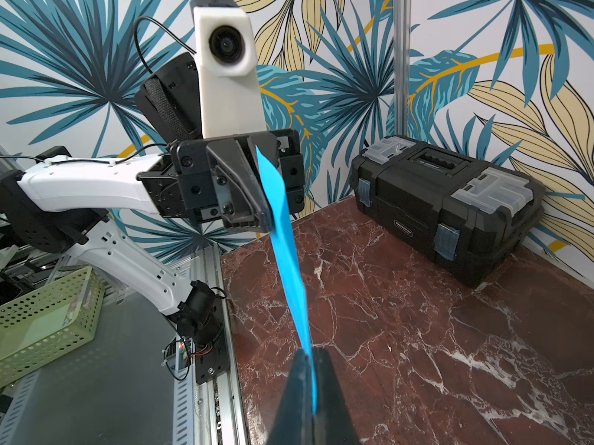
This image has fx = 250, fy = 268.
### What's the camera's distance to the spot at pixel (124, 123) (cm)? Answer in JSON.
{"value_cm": 61.7}

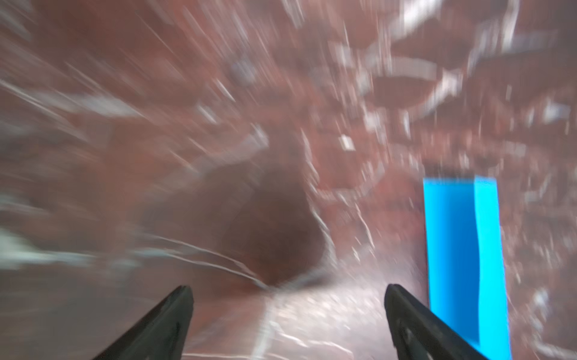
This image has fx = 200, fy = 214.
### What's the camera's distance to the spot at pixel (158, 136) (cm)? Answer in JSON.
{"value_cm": 15.7}

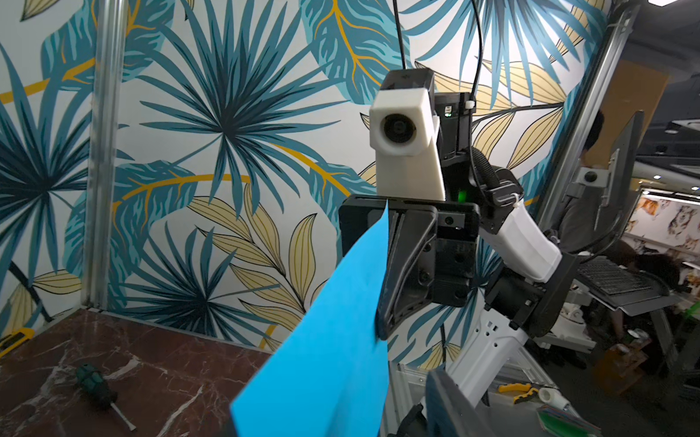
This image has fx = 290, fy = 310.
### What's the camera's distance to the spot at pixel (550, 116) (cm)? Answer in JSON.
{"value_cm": 68.1}

